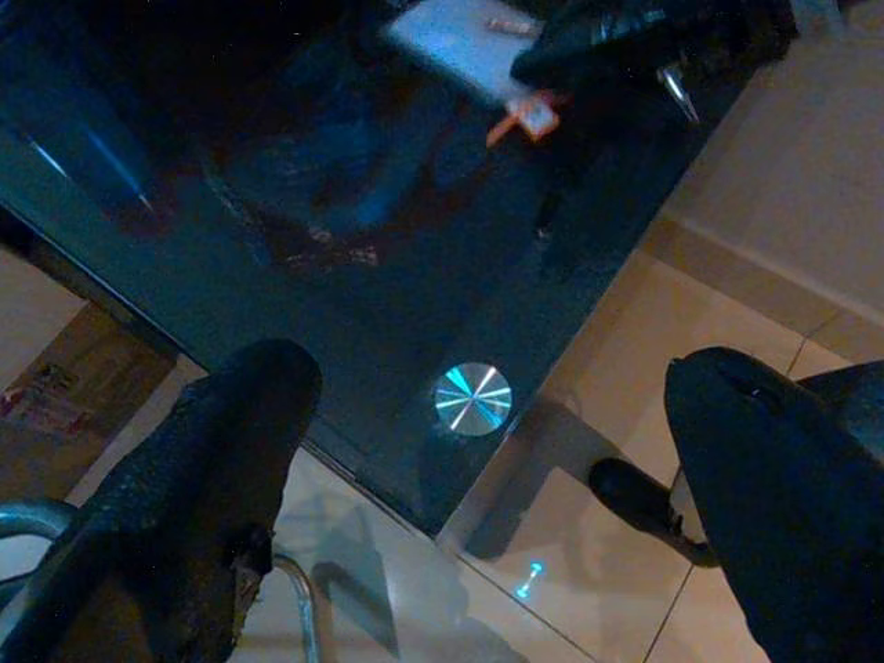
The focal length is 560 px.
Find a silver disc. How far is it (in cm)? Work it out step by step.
Position in the image: (474, 397)
Endpoints: (435, 399), (511, 399)
Size in pixels = 511 - 435 = 76 px
True size ≈ 2.8 cm
Distance = focal length · true size / size in pixels = 560 · 2.8 / 76 = 20.6 cm
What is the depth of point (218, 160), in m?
0.26
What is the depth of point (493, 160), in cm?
24.9
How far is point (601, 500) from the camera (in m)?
0.73
